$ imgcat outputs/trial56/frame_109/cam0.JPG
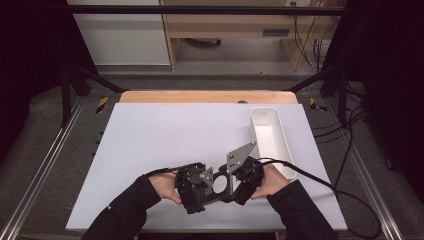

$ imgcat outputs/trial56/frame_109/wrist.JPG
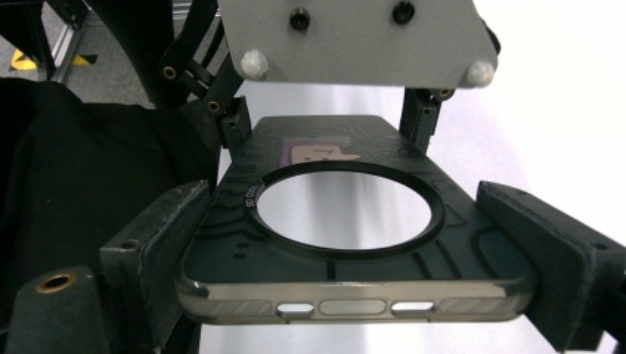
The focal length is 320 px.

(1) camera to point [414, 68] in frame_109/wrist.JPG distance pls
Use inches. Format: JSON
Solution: {"estimate_in": 3.1}
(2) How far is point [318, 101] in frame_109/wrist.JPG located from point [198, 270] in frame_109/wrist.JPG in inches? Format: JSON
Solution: {"estimate_in": 8.5}
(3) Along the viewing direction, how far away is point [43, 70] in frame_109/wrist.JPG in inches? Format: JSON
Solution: {"estimate_in": 40.6}
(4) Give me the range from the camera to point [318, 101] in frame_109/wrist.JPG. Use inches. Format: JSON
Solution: {"estimate_in": 10.4}
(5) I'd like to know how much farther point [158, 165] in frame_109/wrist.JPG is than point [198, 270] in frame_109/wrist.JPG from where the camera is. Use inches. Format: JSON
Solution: {"estimate_in": 8.8}
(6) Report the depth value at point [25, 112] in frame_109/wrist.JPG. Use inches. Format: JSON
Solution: {"estimate_in": 10.5}
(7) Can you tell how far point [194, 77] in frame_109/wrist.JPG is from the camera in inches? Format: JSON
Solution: {"estimate_in": 5.6}
